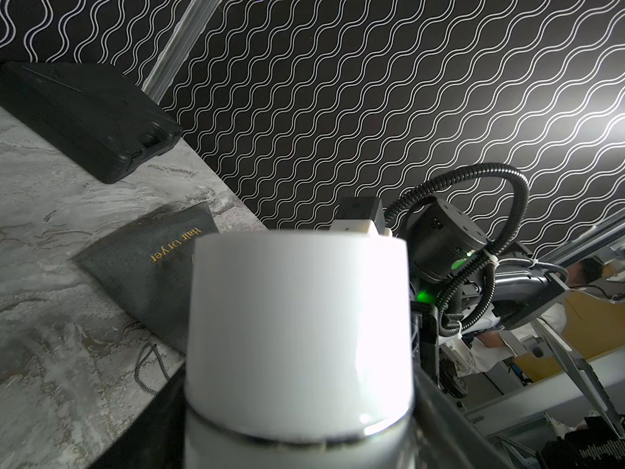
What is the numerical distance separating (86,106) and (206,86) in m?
0.355

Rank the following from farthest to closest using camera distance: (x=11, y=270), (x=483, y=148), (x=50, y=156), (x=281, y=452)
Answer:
(x=483, y=148), (x=50, y=156), (x=11, y=270), (x=281, y=452)

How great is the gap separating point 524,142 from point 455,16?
302 millimetres

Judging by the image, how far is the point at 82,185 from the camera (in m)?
0.387

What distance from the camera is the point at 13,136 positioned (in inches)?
13.64

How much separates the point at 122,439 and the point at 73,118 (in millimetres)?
483

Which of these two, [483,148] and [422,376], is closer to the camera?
[422,376]

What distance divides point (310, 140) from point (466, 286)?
0.535m

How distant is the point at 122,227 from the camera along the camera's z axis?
398 mm

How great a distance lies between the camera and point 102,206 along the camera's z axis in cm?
39.2

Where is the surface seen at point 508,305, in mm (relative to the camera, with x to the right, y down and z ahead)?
(246, 82, 345)

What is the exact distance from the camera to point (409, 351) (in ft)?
0.266

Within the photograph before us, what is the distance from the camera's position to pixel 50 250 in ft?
1.010

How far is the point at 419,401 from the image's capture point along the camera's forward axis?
0.078 metres

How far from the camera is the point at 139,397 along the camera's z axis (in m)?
0.079

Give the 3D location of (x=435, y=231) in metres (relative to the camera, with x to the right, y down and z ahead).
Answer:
(0.111, -0.003, 0.242)

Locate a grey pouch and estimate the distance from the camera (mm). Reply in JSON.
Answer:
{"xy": [143, 276], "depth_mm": 348}

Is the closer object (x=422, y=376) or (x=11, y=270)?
(x=422, y=376)
